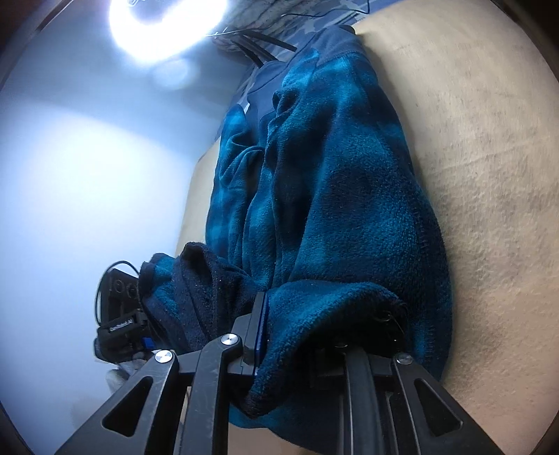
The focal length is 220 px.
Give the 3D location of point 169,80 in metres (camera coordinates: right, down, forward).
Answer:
(-0.404, -0.581, 0.541)

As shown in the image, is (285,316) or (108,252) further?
(108,252)

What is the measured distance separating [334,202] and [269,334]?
0.081 m

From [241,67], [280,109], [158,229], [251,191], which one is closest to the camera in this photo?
[280,109]

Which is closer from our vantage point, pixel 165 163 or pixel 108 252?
pixel 108 252

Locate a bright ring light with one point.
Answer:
(167,25)

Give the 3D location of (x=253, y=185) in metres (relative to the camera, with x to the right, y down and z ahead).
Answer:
(-0.030, -0.059, 0.227)

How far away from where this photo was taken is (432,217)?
92mm

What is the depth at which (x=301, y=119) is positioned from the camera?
0.495 feet

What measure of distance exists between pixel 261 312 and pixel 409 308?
2.88 inches

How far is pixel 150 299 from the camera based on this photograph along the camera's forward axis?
159mm

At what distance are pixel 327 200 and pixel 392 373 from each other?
3.89 inches

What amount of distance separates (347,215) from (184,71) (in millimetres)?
883

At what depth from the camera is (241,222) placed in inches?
8.61

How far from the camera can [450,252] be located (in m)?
0.098

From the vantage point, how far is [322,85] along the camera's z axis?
0.482 ft

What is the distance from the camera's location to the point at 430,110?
11.7 centimetres

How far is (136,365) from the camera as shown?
182mm
